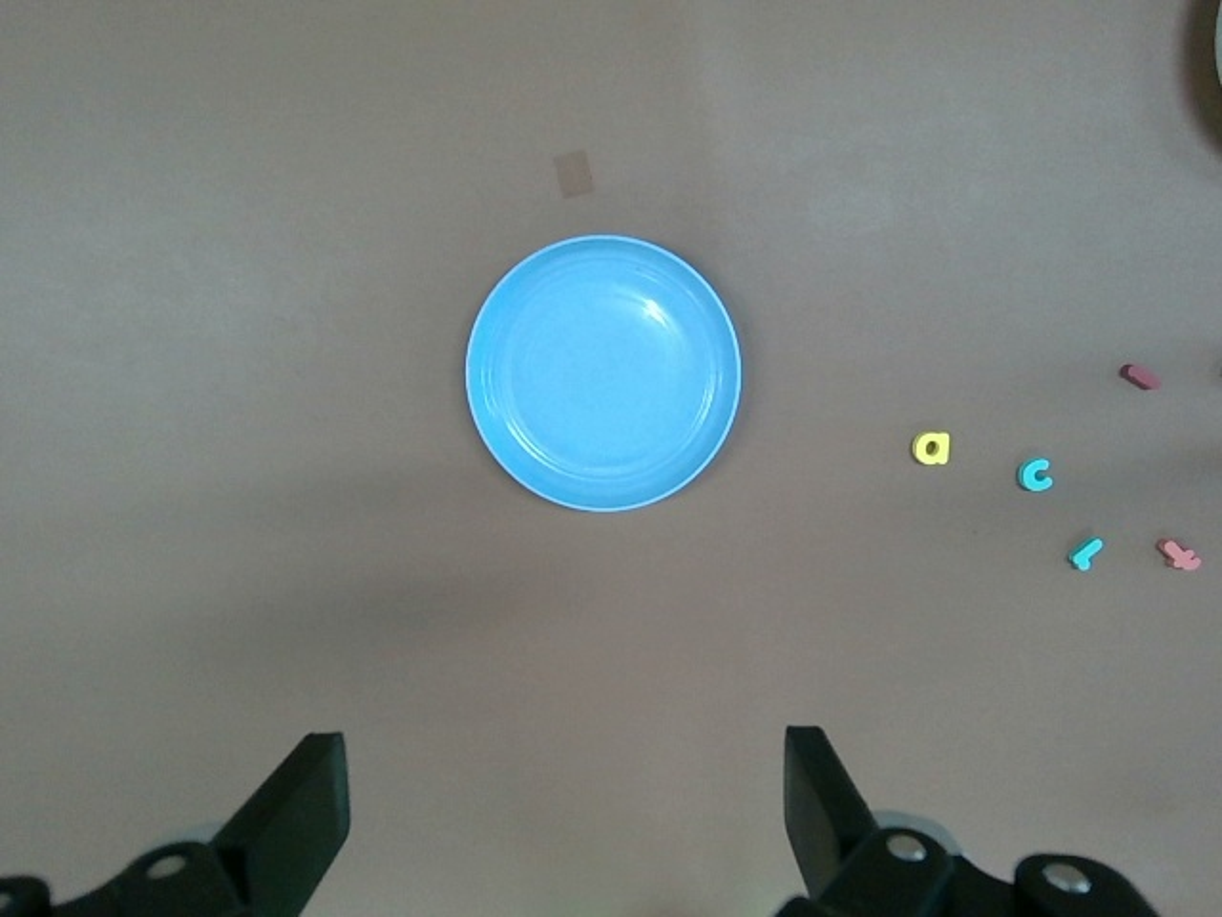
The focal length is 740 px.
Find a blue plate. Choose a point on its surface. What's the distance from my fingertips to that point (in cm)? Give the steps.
Where the fingertips would meet: at (570, 746), depth ≈ 16.4 cm
Blue plate: at (604, 367), depth ≈ 55.0 cm
Forward = object depth - fingertip depth = 55.0 - 16.4 = 38.6 cm
Right of the fingertips ≈ 0.1 cm
Down from the fingertips ≈ -13.6 cm
Distance = √(forward² + right² + down²) = √(38.6² + 0.1² + (-13.6)²) = 40.9 cm
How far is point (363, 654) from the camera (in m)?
0.60
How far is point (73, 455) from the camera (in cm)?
57.0
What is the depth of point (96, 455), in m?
0.57
